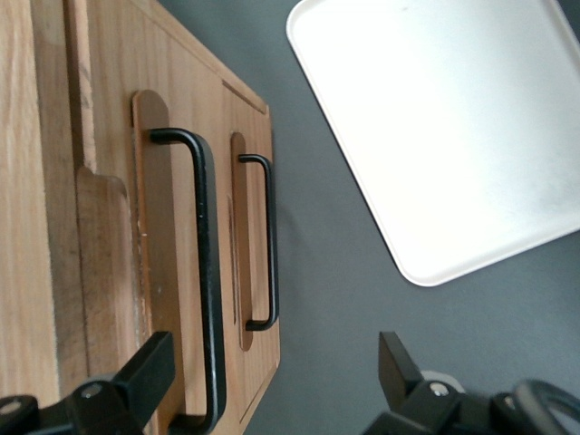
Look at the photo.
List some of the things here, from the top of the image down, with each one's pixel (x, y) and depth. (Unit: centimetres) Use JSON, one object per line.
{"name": "white tray", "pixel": [457, 122], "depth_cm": 40.0}
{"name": "wooden cabinet", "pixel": [100, 256], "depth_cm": 15.7}

